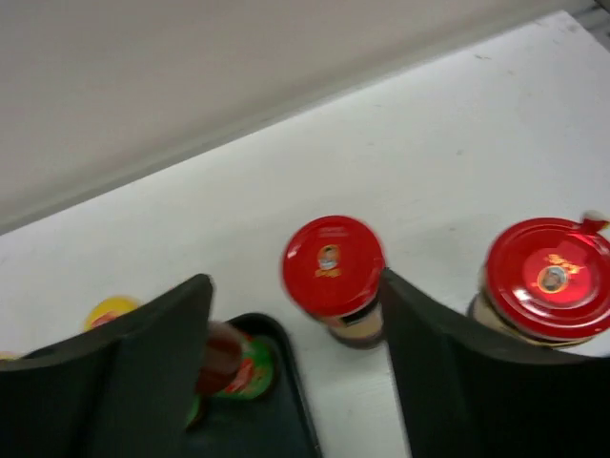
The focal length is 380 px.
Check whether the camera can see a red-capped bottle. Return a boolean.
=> true
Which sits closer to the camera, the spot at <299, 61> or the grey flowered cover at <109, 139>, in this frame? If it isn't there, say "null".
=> null
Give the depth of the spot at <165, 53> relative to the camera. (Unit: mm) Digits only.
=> 400
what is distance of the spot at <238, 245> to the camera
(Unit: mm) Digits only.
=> 418
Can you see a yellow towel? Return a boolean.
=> false
